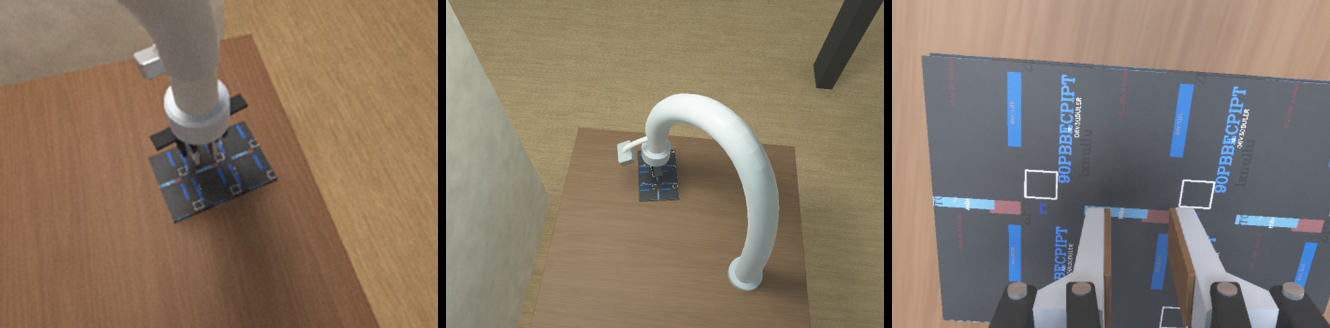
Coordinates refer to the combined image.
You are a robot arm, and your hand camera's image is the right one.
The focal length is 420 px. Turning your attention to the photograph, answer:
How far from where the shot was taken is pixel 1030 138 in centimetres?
16.0

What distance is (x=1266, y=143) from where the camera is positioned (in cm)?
16.4

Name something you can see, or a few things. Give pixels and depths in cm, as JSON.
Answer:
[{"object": "book", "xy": [1141, 164], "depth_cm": 16.5}]

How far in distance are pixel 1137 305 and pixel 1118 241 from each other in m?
0.03

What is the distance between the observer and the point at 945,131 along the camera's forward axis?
15.8cm

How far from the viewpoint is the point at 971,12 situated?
0.15 meters

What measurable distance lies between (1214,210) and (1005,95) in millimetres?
94

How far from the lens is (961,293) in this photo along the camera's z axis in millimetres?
184

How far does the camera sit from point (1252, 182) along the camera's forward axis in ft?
0.56

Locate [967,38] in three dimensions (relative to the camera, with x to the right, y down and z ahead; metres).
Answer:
(-0.053, -0.046, 0.155)

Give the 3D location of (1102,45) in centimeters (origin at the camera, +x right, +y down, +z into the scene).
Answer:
(-0.3, -4.4, 15.8)

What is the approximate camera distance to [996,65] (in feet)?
0.49

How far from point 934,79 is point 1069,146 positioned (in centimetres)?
5.4

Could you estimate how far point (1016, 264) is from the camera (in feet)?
0.59

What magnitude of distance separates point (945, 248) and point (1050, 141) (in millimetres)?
66
